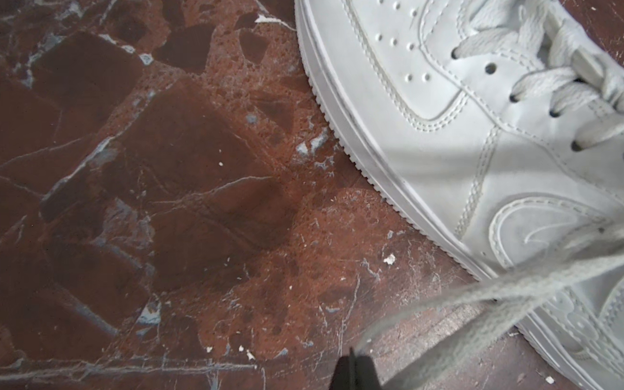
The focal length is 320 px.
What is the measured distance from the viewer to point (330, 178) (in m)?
0.172

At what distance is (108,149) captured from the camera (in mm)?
175

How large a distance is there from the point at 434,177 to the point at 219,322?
0.126 meters

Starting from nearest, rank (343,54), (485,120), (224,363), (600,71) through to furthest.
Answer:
(600,71)
(485,120)
(343,54)
(224,363)

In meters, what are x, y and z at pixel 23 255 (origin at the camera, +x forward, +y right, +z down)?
(0.174, -0.135, 0.027)

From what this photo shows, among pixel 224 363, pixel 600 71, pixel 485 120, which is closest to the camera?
pixel 600 71

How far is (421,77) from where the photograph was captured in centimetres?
11.8

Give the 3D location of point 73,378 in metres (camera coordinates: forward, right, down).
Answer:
(0.172, -0.112, 0.082)

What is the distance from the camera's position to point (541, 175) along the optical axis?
0.100 meters

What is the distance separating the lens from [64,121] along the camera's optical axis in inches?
6.92

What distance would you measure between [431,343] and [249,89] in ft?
0.528

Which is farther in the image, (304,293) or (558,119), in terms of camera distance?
(304,293)

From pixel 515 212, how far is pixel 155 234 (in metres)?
0.165

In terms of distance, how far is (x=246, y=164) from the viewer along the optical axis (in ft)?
0.568

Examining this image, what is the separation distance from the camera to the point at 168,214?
0.569ft

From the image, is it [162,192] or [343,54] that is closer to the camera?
[343,54]

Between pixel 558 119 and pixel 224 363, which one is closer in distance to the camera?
pixel 558 119

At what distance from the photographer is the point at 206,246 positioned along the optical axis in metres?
0.172

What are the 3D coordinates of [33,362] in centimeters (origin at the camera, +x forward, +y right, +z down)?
(17.3, -13.0, 7.4)

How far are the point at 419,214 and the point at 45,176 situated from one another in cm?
18.2

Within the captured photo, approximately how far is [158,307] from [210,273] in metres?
0.029

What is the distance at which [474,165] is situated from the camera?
11.6 centimetres

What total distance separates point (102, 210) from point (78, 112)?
0.047 m
